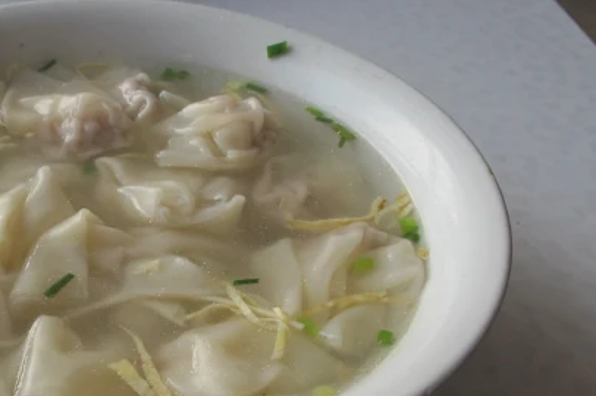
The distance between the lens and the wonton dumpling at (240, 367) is 0.32 m.
